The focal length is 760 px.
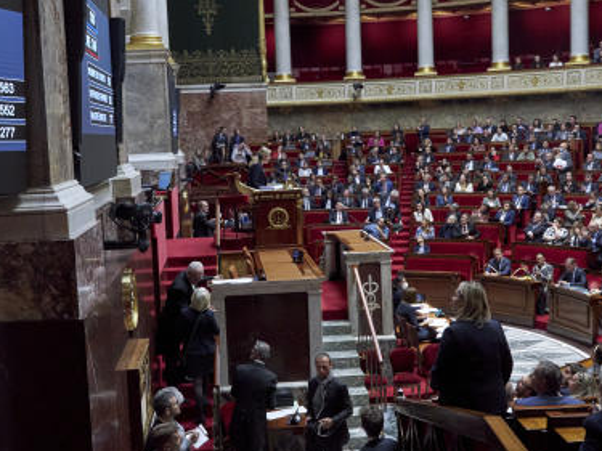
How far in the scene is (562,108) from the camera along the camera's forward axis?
25492 mm

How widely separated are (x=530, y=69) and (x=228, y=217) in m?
13.9

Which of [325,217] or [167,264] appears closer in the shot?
[167,264]

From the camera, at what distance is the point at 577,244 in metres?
14.8

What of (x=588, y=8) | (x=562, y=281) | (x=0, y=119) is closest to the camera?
(x=0, y=119)

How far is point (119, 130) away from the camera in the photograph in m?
6.33

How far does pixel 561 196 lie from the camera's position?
17598 mm

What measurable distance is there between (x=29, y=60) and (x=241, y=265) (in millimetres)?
7325

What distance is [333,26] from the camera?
31.6 m

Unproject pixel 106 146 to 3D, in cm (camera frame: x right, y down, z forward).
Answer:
(-134, -54, 526)

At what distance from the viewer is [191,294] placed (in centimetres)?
823

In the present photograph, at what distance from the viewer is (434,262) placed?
49.8 ft

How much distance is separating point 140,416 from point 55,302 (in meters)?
2.23

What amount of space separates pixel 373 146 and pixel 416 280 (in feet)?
33.5

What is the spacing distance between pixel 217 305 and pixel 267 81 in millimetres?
18859

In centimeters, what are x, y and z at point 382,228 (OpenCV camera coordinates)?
(183, 7, 1712)

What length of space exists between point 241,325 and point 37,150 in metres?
5.81

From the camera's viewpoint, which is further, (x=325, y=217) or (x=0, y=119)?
(x=325, y=217)

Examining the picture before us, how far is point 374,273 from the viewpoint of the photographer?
1067 centimetres

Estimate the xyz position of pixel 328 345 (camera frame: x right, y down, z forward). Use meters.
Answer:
(0.36, 1.59, 10.17)

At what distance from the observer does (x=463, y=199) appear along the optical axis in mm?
19292

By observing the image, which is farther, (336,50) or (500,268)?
(336,50)

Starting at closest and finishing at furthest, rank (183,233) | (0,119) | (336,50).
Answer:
(0,119), (183,233), (336,50)
